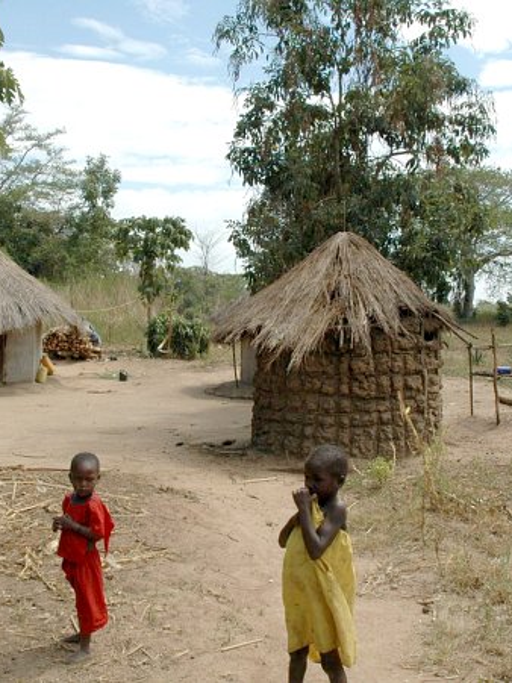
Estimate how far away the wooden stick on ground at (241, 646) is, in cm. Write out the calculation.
Edge pixels: (219, 650), (262, 640)
Actual size: about 22.2 cm
Apparent size = sqrt((262 - 219)^2 + (650 - 640)^2) = 44 px
Focal length: about 820 px
Distance = focal length * actual size / apparent size = 820 * 22.2 / 44 = 413.7 cm
